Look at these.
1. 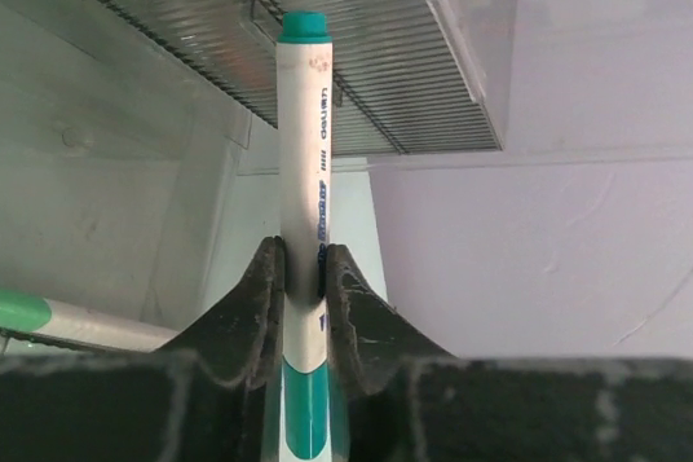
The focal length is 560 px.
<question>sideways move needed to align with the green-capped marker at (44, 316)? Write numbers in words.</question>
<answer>Left by ten centimetres</answer>
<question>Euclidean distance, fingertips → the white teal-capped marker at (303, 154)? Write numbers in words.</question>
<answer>Four centimetres</answer>
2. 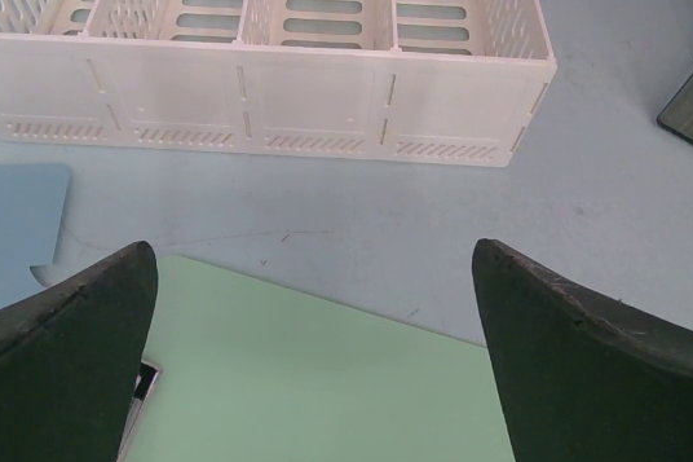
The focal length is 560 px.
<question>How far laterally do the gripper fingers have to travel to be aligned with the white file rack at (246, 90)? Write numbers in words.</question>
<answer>Left by four centimetres</answer>
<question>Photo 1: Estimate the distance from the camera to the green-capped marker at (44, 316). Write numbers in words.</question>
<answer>Twenty centimetres</answer>
